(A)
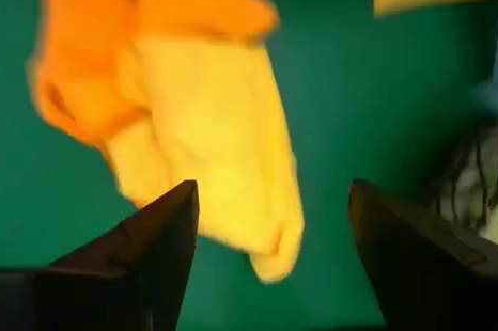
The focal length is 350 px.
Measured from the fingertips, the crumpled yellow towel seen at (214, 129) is 0.153 m away.
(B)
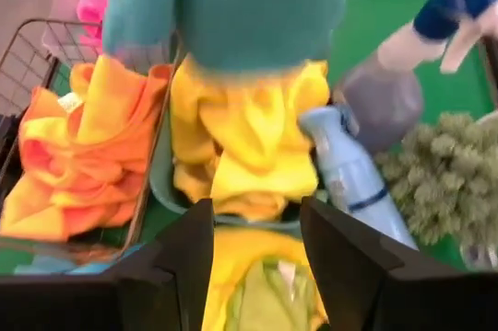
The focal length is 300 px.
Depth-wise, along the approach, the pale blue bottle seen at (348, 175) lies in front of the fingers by 0.208 m.
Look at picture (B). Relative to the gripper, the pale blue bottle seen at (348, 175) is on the right.
